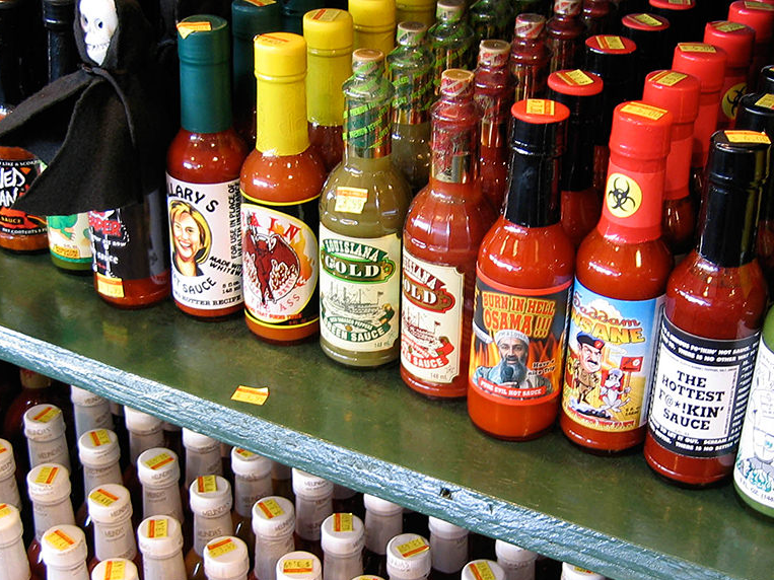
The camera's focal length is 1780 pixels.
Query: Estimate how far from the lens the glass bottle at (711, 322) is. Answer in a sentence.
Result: Measured from the camera, the glass bottle at (711, 322) is 80.7 centimetres away.
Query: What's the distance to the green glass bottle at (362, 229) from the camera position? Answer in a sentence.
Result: The estimated depth of the green glass bottle at (362, 229) from the camera is 88.1 centimetres.
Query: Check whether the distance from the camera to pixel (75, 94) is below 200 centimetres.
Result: Yes
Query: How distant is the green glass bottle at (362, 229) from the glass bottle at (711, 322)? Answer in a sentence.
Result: The 3D distance between the glass bottle at (711, 322) and the green glass bottle at (362, 229) comes to 18.3 centimetres.
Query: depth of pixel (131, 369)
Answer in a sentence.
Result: Seen from the camera, pixel (131, 369) lies at a depth of 93.1 centimetres.
